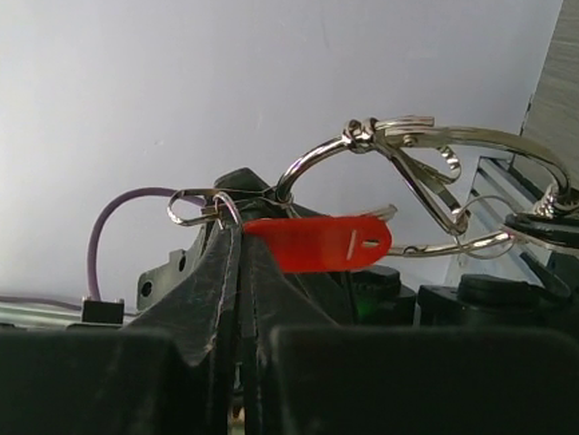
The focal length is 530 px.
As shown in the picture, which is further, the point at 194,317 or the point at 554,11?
the point at 554,11

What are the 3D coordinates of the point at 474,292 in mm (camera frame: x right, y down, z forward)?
(122, 49, 362)

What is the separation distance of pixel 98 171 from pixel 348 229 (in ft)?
1.90

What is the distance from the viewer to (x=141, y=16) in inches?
22.70

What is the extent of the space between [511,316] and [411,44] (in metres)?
0.36

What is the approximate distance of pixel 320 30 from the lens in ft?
1.94

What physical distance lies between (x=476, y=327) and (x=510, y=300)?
0.03m

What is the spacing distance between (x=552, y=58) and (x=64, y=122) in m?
0.55

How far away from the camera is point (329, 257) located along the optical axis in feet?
0.50

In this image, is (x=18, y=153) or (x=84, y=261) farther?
(x=84, y=261)

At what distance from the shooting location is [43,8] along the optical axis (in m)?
0.57

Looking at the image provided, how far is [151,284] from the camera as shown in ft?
0.82

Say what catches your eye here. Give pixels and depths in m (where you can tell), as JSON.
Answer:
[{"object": "red-headed key", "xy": [320, 241], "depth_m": 0.151}, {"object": "silver keyring", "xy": [317, 151]}]

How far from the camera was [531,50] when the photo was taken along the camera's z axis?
0.61m

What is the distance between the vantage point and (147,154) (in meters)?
0.65

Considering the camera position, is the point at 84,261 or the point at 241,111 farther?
the point at 84,261

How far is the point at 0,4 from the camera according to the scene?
0.56 meters

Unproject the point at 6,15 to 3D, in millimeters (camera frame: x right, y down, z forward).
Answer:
(-330, -235, 569)
